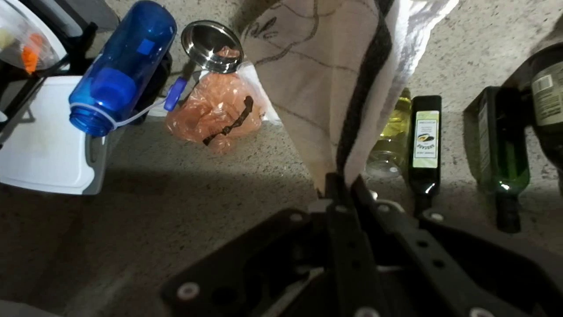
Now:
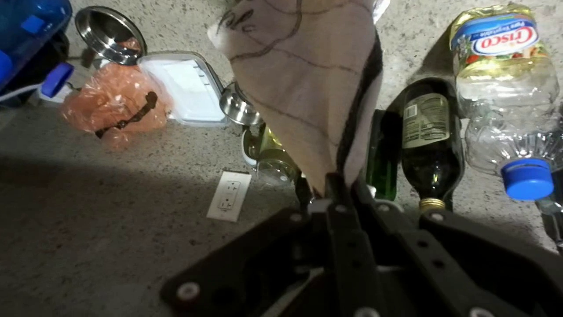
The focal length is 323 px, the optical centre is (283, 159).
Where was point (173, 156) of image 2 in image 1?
[271, 156]
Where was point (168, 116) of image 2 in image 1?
[262, 118]
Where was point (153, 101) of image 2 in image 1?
[250, 105]
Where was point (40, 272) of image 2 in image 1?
[169, 271]
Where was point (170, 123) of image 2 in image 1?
[263, 125]
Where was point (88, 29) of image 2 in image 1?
[191, 44]
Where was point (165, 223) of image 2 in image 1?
hidden
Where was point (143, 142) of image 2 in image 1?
[240, 146]
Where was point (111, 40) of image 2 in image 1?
[210, 52]
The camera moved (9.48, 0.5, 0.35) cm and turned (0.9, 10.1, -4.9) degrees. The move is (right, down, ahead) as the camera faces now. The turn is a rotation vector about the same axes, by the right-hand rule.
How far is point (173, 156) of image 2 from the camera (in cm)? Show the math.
In image 1: (271, 156)
Lens distortion: small
Without the rotation = (271, 156) rotated by (-0.9, -10.1, 4.9) degrees = (213, 158)
Shift in x = 213 - 173 = 40 px
Pixels from centre = 213 - 283 = -70 px
Depth = (focal length * move right - pixels from centre * move ahead) / shift = (323 * 9.48 - (-70) * 0.35) / 40 = (3062.04 - (-24.5)) / 40 = 3086.54 / 40 = 77.2 cm
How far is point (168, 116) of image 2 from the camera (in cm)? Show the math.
In image 1: (262, 118)
Lens distortion: small
Without the rotation = (262, 118) rotated by (-0.9, -10.1, 4.9) degrees = (207, 118)
Shift in x = 207 - 168 = 39 px
Pixels from centre = 207 - 283 = -76 px
Depth = (focal length * move right - pixels from centre * move ahead) / shift = (323 * 9.48 - (-76) * 0.35) / 39 = (3062.04 - (-26.6)) / 39 = 3088.64 / 39 = 79.2 cm
